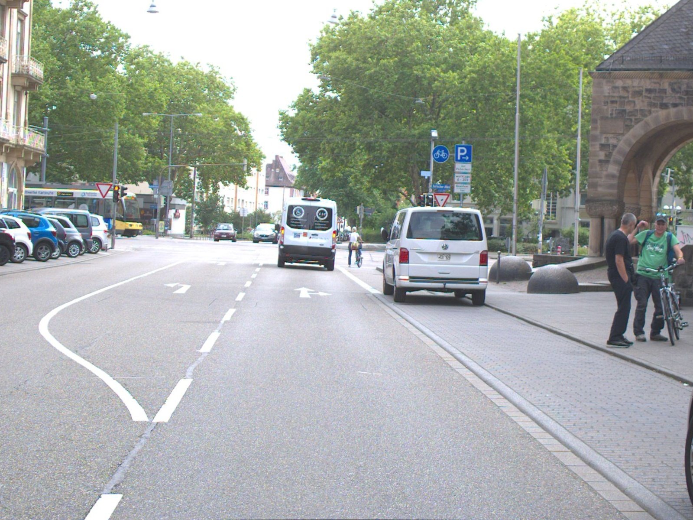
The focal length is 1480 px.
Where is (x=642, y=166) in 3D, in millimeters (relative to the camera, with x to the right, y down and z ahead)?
(9983, -3136, 50154)

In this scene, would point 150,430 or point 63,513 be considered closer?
point 63,513

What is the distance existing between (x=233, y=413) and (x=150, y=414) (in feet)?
2.19

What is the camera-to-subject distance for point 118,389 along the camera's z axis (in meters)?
13.0

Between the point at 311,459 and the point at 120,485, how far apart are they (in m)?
1.45

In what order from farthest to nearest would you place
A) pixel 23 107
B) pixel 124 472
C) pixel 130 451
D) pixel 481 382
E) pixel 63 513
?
pixel 23 107 → pixel 481 382 → pixel 130 451 → pixel 124 472 → pixel 63 513

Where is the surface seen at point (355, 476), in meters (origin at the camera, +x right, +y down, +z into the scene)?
(0.06, 1.29, 8.94)

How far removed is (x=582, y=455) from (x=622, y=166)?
39.6m

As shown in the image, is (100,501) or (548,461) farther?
(548,461)

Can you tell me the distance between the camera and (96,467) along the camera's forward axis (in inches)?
353

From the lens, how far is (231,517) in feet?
24.8

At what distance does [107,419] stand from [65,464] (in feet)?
7.23

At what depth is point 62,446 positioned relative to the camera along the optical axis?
9755mm

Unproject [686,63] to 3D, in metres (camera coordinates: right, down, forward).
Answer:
(10.96, -6.28, 47.91)

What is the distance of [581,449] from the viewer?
1024cm

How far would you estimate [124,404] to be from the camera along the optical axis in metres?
12.1

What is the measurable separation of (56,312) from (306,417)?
1239cm

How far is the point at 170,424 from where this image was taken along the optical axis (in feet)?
36.0

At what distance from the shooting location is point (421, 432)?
1090 cm

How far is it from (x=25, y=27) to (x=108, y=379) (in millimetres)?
61937

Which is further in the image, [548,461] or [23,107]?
[23,107]

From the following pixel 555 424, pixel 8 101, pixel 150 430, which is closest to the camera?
pixel 150 430

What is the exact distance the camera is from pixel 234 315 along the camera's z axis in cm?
2359
